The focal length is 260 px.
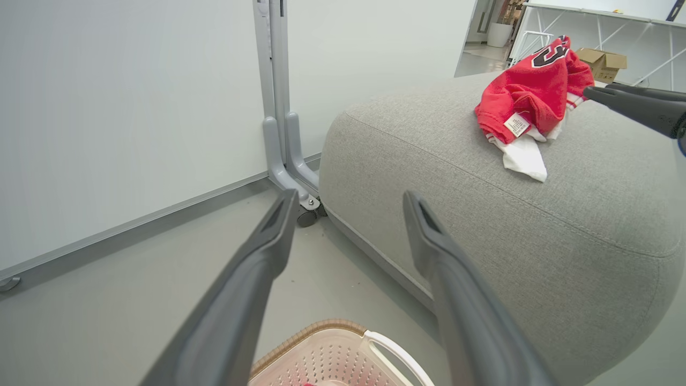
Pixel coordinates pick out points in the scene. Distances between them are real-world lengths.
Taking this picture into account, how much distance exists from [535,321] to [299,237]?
0.50m

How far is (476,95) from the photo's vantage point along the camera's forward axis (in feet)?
1.74

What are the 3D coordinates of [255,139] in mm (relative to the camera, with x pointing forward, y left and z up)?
(691, 232, 121)

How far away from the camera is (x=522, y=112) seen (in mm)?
350

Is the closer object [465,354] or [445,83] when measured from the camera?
[465,354]

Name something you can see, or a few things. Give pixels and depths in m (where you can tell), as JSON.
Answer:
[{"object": "grey metal upright post", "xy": [276, 80], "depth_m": 0.661}, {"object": "brown cardboard box", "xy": [604, 64]}, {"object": "grey rail", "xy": [134, 224], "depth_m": 0.571}, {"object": "plain white wall panel", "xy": [107, 108], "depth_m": 0.450}, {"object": "small caster", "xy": [306, 217], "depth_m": 0.686}]

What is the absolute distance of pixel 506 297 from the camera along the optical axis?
331 millimetres

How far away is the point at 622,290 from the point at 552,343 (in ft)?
0.34

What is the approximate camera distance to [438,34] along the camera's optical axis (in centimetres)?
102.9

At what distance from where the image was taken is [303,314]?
50.8cm

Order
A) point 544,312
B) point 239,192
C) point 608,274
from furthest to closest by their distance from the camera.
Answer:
point 239,192
point 544,312
point 608,274

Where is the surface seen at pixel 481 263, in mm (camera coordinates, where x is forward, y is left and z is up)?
(345, -183, -104)

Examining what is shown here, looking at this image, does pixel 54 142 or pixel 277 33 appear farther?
pixel 277 33

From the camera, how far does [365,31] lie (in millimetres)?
779

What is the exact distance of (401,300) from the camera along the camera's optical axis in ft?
1.80

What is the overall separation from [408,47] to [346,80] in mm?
315

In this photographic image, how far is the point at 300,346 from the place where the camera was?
0.34 m

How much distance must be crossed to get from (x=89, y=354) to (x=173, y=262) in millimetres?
204
